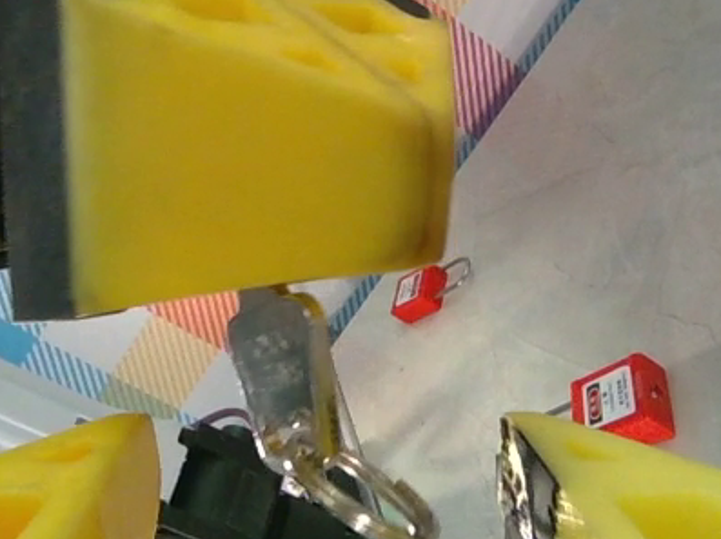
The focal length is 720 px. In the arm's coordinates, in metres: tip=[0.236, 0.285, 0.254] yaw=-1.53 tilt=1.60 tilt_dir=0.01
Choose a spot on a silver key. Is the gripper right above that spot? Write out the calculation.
Silver key: pixel (280, 360)
Where the gripper would land: (326, 449)
Gap right in the image ≈ 0.007 m, ignoring height (the point only appears left of the landing spot because of the viewpoint)
Gap up in the image ≈ 0.002 m
Image right, in the arm's axes = (cos(yaw), sin(yaw)) = (cos(-1.53), sin(-1.53)) = (0.041, -0.999)
Image up, in the arm's axes = (-sin(yaw), cos(yaw)) = (0.999, 0.041)
Move = gap right × image right + gap up × image up = 0.007 × (0.041, -0.999) + 0.002 × (0.999, 0.041) = (0.002, -0.007) m
Goal = tip + move = (0.236, 0.285) + (0.002, -0.007) = (0.238, 0.278) m
Distance to move = √(0.002² + (-0.007)²) = 0.007 m
Lined up (within 0.02 m)? 0.007 < 0.02, so yes
